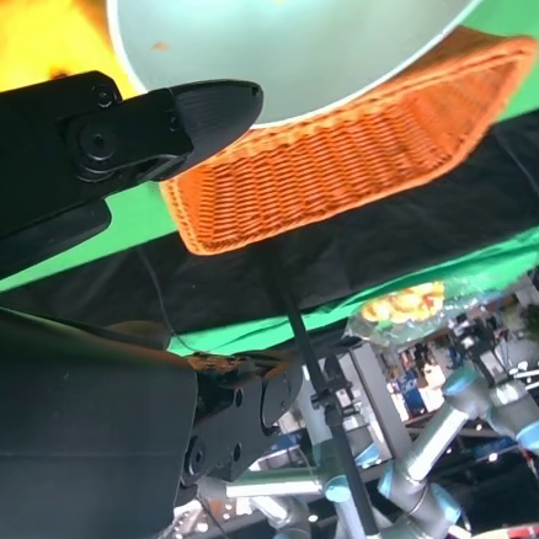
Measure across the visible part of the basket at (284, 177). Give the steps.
Physical span ~ 31.7 cm
Edges: (181, 235), (536, 58)
Span in pixels = sqrt((536 - 181)**2 + (235 - 58)**2) = 397 px
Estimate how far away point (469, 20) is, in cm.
42.5
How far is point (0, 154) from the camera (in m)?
0.07
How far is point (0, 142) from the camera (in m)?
0.07
